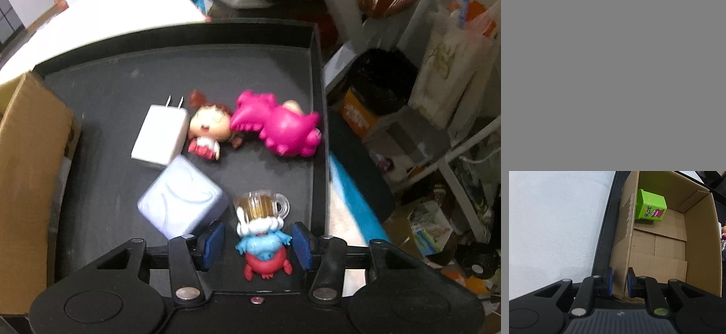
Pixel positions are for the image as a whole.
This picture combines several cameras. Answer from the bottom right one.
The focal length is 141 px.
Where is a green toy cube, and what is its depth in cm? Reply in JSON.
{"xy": [650, 207], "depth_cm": 22.5}
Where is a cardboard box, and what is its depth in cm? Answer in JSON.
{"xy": [701, 232], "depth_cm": 23.3}
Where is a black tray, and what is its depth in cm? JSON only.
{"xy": [602, 232], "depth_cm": 25.0}
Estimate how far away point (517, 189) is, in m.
0.237
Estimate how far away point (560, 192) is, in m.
0.259
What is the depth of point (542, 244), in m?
0.217
